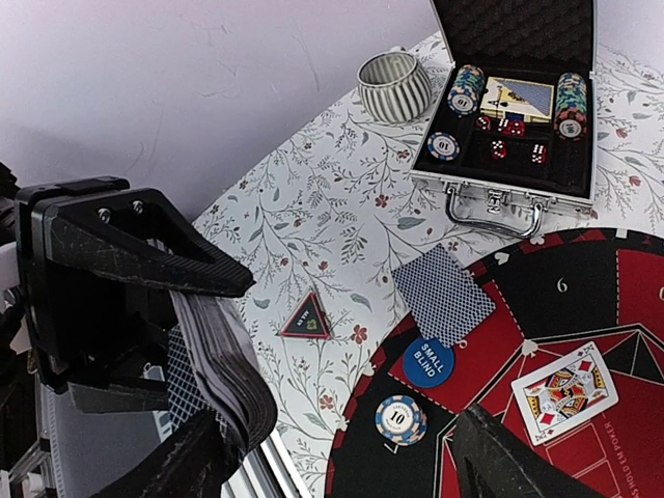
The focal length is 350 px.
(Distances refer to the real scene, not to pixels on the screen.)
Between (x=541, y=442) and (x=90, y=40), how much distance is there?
70.7 cm

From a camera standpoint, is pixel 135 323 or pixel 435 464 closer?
pixel 135 323

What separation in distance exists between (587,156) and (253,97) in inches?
19.91

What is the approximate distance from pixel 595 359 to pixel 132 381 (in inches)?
13.03

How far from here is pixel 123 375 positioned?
0.461 ft

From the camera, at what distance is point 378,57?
452 mm

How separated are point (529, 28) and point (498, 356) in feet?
1.253

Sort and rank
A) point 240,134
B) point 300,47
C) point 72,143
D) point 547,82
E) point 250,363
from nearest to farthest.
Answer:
point 250,363, point 547,82, point 72,143, point 300,47, point 240,134

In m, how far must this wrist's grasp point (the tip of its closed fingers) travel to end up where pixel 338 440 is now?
0.249

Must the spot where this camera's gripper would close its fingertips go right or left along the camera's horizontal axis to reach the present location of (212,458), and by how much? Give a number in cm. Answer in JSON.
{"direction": "left", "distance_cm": 3.7}

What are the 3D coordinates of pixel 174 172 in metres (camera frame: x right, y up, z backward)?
(-0.278, 0.129, -0.568)

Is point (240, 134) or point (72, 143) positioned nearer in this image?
point (72, 143)

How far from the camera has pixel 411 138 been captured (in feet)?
1.483

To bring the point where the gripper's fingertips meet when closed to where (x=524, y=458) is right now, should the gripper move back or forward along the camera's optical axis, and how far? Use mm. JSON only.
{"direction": "back", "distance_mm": 33}

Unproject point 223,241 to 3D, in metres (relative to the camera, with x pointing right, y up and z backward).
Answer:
(-0.165, 0.008, -0.514)

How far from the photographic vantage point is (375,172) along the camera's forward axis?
0.449 m

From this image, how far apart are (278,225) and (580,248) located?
14.55 inches

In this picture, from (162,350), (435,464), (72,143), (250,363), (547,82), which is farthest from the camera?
(72,143)

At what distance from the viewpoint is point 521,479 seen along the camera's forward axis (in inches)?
2.15

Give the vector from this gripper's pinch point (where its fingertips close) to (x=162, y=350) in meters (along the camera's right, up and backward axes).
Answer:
(-0.091, -0.002, -0.071)

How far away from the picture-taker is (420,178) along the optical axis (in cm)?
38.2

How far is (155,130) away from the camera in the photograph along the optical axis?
50.5cm

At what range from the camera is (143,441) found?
0.396 meters

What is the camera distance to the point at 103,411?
0.123 m

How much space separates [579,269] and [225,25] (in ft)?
1.861

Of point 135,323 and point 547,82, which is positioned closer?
point 135,323

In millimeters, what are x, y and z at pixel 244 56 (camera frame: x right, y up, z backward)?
(-145, 307, -503)
